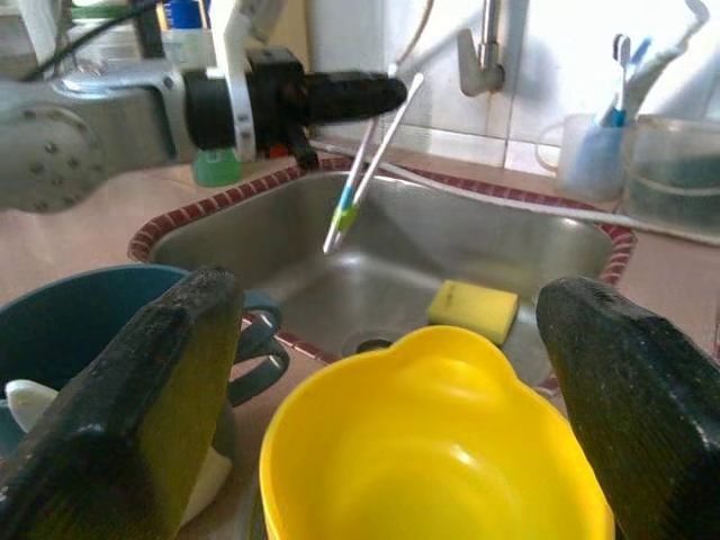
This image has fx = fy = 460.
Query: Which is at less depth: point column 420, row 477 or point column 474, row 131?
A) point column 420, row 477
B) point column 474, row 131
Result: A)
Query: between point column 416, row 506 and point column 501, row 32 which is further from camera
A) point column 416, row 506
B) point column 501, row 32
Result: B)
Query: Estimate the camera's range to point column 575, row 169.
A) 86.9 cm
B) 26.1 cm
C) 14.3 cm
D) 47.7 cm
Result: D)
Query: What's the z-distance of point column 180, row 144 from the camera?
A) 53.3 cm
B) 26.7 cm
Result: B)
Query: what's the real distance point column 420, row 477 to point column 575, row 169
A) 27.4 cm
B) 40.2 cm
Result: B)
